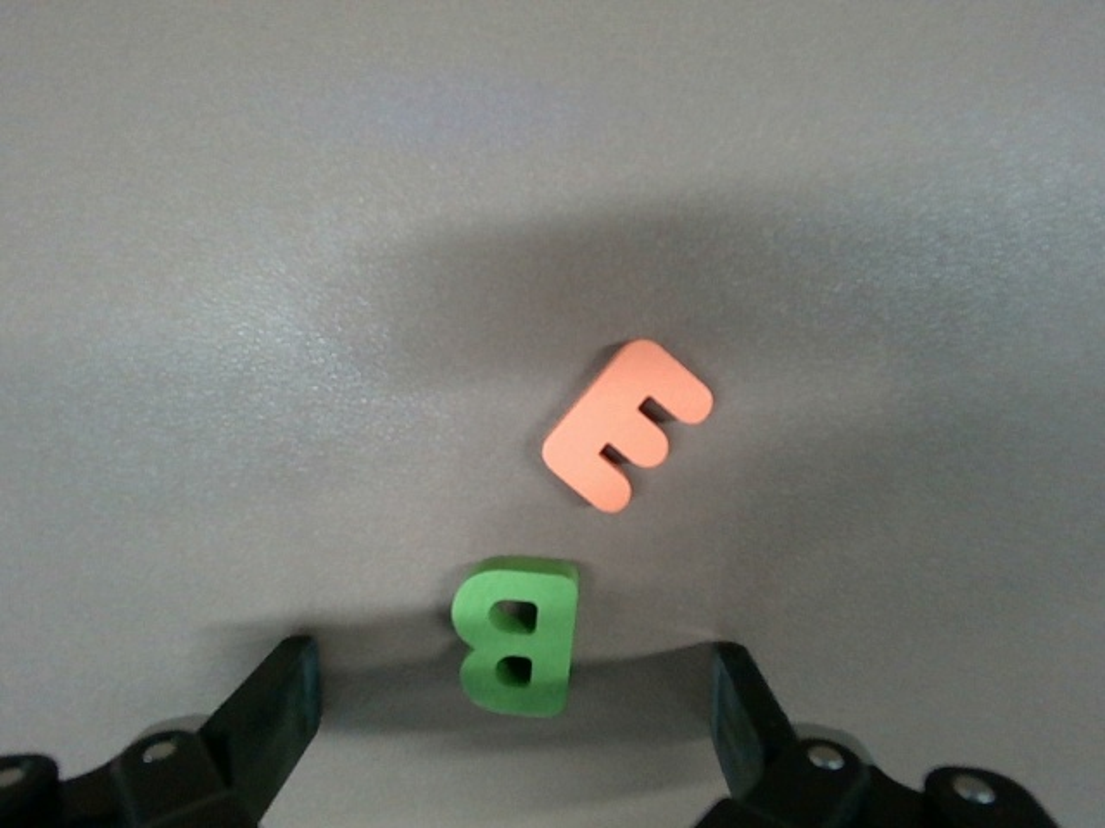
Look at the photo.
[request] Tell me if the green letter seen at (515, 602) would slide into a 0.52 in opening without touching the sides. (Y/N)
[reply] N
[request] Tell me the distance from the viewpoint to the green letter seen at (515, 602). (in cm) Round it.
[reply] about 15 cm
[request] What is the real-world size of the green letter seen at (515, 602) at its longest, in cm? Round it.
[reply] about 3 cm
